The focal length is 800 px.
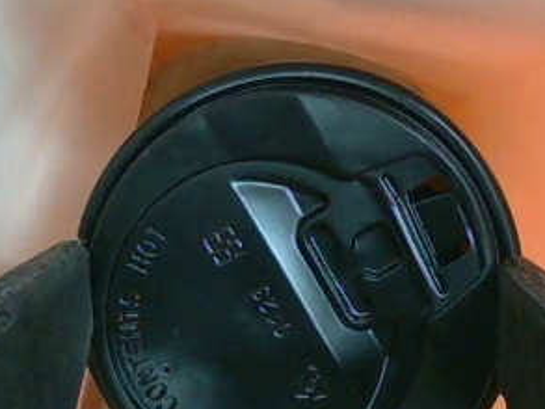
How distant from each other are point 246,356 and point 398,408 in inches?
1.16

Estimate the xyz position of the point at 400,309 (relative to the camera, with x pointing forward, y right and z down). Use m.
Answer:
(0.144, 0.023, 0.019)

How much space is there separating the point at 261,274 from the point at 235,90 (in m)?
0.034

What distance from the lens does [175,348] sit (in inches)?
5.90

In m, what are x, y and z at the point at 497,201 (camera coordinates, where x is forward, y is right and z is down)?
(0.143, 0.041, -0.001)

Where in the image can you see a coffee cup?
(252, 370)

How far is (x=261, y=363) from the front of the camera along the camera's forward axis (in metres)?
0.148

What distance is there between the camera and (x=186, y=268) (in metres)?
0.149

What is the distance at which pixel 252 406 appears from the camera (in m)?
0.149

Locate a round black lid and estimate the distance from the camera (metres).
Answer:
[287, 196], 0.147 metres

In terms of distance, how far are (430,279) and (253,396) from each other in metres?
0.039

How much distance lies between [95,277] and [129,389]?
0.022 metres

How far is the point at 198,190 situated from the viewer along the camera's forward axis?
5.81 inches

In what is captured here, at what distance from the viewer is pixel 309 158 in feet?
0.484

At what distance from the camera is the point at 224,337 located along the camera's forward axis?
0.149m

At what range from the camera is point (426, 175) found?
14.4cm
